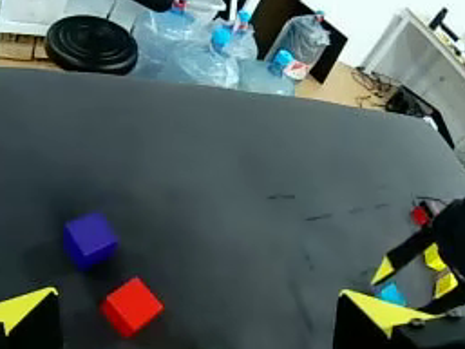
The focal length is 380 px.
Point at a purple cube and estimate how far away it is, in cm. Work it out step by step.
Position in the image: (89, 237)
Opposite edges: (79, 219), (100, 261)
Size in pixels = √((100 − 79)² + (261 − 219)²) = 47 px
True size ≈ 3.5 cm
Distance = focal length × true size ÷ size in pixels = 380 × 3.5 ÷ 47 = 28.3 cm
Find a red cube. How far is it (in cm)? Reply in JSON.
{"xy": [132, 306], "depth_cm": 24.8}
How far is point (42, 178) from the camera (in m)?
0.317
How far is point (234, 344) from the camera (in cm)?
28.5
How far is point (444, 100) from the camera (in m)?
2.727
